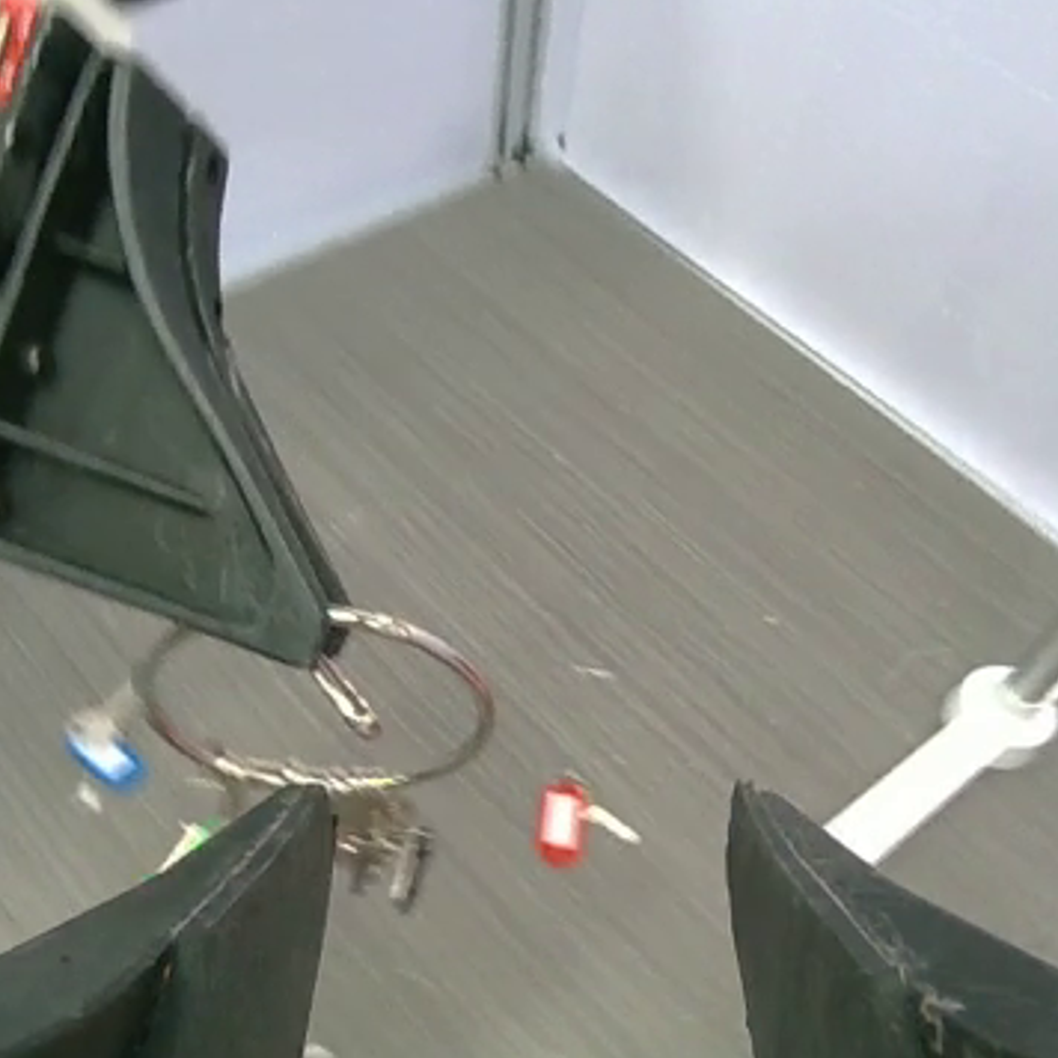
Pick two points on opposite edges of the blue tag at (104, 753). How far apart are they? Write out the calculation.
Physical size: about 4.4 cm
Opposite edges: (83, 732), (138, 787)
Size in pixels = sqrt((138 - 83)^2 + (787 - 732)^2) = 78 px
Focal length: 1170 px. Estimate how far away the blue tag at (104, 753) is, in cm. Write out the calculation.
Distance from the camera = focal length * physical size / size in pixels = 1170 * 4.4 / 78 = 66.0 cm
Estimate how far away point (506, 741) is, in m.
0.67
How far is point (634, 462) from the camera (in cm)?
80.3
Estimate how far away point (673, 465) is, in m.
0.81
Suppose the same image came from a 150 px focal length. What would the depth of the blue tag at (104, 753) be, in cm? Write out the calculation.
Distance from the camera = focal length * physical size / size in pixels = 150 * 4.4 / 78 = 8.5 cm
